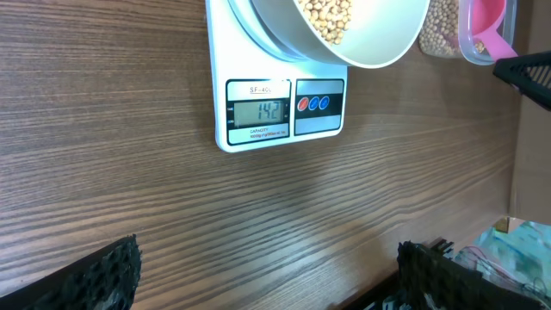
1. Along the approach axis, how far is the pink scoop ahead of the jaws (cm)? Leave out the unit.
29.8
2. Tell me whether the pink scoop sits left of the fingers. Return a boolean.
false
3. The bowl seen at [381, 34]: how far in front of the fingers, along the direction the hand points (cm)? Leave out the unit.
19.6
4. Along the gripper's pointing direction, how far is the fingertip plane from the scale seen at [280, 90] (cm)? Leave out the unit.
18.5
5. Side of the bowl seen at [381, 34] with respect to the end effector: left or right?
right
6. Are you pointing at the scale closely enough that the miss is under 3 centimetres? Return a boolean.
true
